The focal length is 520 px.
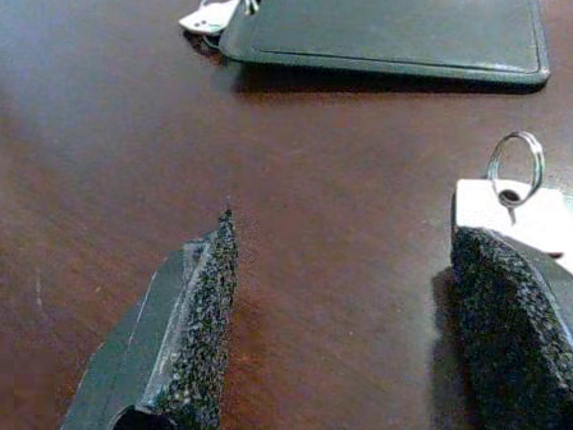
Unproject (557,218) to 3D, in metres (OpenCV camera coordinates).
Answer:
(0.061, 0.001, 0.115)

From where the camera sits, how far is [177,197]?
150 mm

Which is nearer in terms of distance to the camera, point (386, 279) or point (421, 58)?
point (386, 279)

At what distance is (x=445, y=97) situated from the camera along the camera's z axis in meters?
0.163

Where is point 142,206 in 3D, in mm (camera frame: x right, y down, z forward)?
(-41, -3, 149)

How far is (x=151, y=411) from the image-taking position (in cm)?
6.8

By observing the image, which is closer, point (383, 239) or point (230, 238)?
point (230, 238)

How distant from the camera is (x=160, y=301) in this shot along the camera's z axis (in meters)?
0.083

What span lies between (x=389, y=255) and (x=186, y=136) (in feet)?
0.251

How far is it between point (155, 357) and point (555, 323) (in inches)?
2.24

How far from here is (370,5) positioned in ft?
0.621

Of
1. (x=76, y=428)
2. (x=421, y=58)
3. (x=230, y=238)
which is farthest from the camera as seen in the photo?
(x=421, y=58)

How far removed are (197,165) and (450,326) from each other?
0.279 ft

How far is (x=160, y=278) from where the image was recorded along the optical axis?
89 mm

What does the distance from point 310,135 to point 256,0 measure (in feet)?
0.245

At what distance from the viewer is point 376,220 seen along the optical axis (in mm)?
136

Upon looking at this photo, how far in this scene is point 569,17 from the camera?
184 mm

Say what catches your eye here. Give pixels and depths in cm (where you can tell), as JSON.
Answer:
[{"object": "case", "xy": [389, 17], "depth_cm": 18.3}, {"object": "ring", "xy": [514, 197]}]
